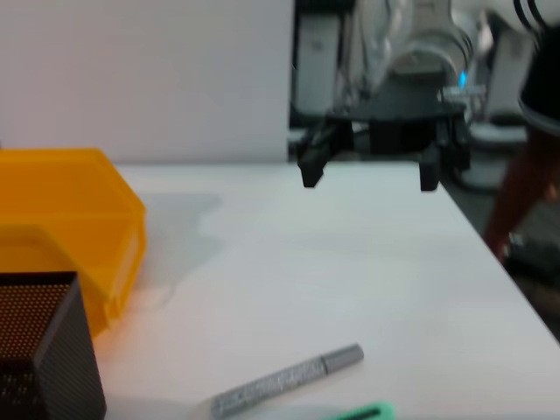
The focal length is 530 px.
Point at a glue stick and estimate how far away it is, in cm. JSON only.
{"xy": [289, 379], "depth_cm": 35.9}
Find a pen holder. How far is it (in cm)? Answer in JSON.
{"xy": [44, 351], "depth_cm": 25.3}
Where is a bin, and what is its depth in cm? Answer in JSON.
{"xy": [71, 220], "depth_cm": 46.3}
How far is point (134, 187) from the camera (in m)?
0.667
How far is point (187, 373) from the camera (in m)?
0.380
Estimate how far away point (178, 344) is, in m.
0.407
